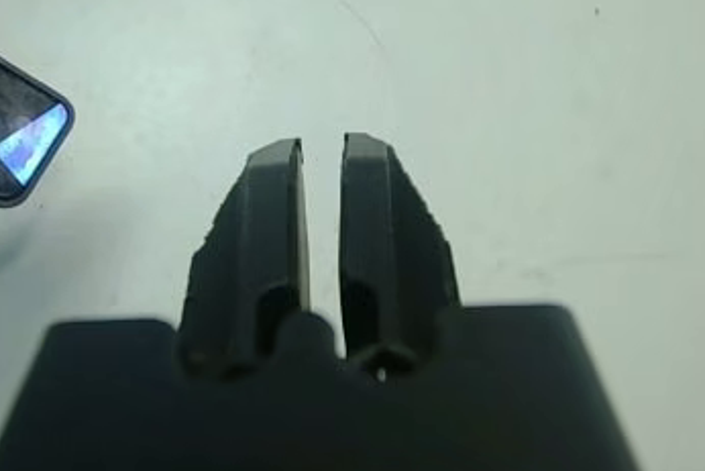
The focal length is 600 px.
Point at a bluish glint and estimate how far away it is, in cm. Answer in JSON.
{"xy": [23, 151], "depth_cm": 12.9}
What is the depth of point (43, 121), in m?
0.132
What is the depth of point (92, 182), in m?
0.152
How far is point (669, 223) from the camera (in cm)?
35.9
